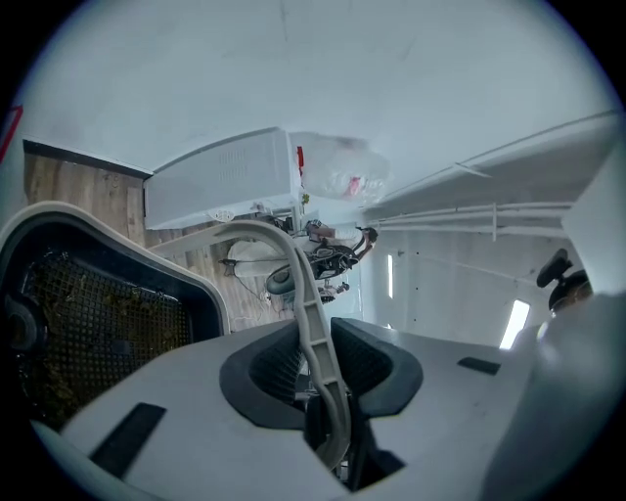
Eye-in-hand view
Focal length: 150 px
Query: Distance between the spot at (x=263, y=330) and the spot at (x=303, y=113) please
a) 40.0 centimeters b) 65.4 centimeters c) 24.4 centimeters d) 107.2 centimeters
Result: b) 65.4 centimeters
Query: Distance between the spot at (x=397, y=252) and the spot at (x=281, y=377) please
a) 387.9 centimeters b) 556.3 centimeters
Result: a) 387.9 centimeters
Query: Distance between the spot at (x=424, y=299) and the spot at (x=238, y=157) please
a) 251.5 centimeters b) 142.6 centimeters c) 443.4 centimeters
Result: c) 443.4 centimeters
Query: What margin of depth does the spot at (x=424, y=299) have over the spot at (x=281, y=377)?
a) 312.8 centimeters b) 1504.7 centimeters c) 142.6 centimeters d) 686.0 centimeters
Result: a) 312.8 centimeters
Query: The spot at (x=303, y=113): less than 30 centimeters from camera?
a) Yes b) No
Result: b) No
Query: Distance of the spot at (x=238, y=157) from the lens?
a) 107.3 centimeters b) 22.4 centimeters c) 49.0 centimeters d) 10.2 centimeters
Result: c) 49.0 centimeters
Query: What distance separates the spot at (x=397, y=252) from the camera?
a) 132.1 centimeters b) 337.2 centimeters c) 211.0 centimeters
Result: b) 337.2 centimeters
